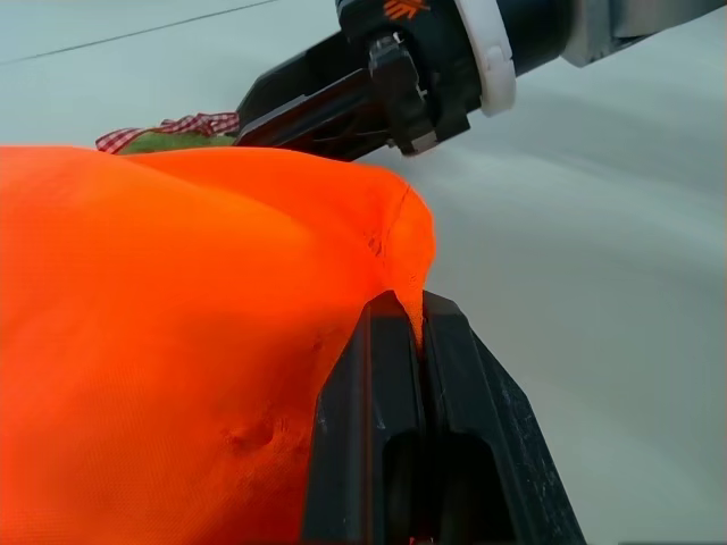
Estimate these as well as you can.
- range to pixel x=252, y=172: 12.6 cm
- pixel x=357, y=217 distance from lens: 11.9 cm
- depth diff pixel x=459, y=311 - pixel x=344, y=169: -4.6 cm
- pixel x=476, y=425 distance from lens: 6.1 cm
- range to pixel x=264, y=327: 10.3 cm
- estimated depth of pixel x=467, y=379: 6.6 cm
